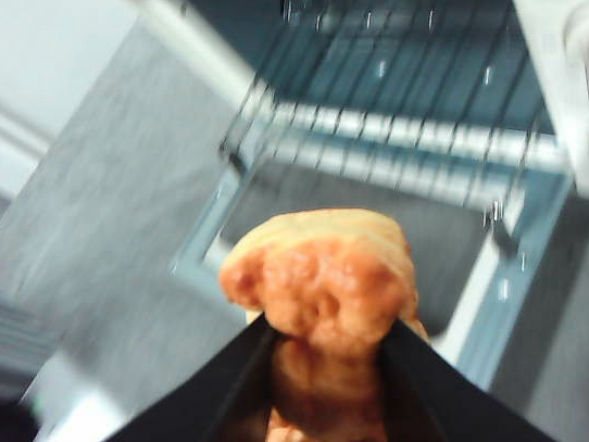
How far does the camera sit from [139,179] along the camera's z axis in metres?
0.62

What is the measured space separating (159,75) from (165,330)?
40.3 centimetres

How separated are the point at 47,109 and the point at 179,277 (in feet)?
3.71

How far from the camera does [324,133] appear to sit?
429 millimetres

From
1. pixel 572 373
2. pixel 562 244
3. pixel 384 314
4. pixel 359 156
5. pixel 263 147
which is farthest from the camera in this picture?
pixel 263 147

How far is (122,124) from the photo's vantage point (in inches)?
28.05

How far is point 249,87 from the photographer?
0.43 m

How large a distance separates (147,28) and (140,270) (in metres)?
0.47

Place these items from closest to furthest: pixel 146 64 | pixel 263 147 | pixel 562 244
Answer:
1. pixel 562 244
2. pixel 263 147
3. pixel 146 64

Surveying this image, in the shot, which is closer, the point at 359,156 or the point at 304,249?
the point at 304,249

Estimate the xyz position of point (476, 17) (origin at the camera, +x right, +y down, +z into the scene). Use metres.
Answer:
(0.147, -0.164, 0.384)

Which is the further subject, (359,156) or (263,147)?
(263,147)

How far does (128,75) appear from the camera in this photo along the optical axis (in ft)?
2.54

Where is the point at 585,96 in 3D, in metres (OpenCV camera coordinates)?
(0.125, -0.054, 0.203)

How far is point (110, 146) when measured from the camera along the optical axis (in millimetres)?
703

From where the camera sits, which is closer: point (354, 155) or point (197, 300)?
point (354, 155)

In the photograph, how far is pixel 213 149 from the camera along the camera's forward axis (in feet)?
1.83

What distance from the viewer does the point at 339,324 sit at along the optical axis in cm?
9.5

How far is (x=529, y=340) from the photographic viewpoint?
0.29 metres

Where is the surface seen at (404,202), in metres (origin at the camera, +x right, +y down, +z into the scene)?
(0.087, -0.015, 0.381)

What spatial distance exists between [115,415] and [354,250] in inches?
17.17

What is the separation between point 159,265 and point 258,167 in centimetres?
14.6

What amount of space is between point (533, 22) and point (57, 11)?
1421 millimetres
